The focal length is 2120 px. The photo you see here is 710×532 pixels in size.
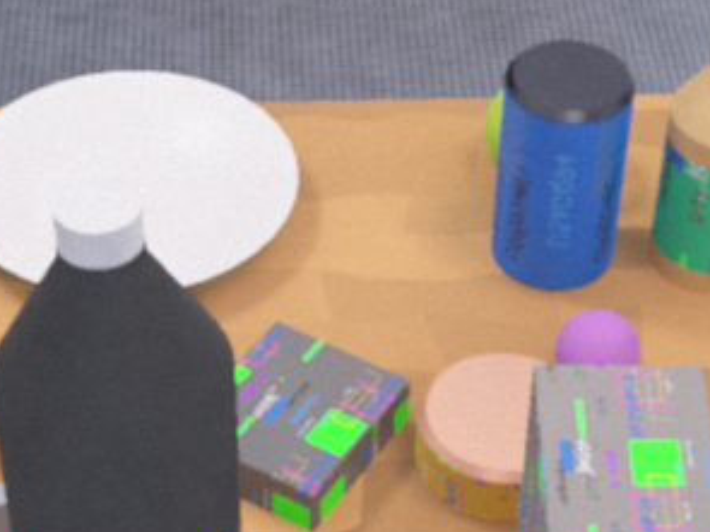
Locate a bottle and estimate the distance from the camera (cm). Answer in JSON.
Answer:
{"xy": [126, 521], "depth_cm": 74.7}

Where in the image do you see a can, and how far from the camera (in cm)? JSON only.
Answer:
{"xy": [561, 164], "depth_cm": 106.4}

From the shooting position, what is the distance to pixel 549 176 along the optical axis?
3.513ft

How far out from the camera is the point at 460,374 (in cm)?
103.3

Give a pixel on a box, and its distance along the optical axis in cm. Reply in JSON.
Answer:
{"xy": [311, 422], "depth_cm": 101.8}

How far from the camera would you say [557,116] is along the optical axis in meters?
1.046

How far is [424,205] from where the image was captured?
1178mm

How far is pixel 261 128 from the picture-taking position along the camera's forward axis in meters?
1.193

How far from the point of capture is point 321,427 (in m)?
1.015

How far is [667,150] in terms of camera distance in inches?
43.04

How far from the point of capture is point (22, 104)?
1202 millimetres
